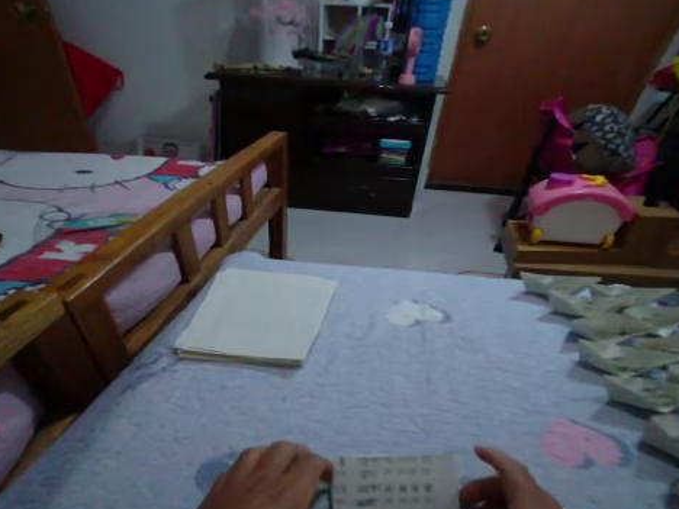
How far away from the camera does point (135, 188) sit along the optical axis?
1.102 meters

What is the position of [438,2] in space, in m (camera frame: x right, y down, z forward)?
(0.353, -1.184, 1.766)

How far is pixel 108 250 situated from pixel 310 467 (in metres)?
0.410

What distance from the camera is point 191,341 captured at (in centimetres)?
47.0

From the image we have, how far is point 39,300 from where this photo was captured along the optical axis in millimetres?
413

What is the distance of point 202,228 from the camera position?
802mm

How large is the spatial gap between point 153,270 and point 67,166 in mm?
817

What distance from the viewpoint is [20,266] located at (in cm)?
75.5

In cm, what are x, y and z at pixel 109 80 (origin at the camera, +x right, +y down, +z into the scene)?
(-116.0, -114.7, 240.3)

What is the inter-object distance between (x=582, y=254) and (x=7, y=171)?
1.550 metres

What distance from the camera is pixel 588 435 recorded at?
1.276 feet

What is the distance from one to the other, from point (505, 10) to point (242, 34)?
3.674 ft

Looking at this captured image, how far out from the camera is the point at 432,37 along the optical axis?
70.87 inches

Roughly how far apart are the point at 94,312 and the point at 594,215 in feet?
3.826

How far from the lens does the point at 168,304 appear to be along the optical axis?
2.262ft

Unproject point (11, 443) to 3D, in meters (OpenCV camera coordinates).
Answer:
(-0.307, 0.237, 0.393)

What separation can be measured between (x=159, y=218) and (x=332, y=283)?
262 millimetres

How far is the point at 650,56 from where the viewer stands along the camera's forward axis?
2.220 m
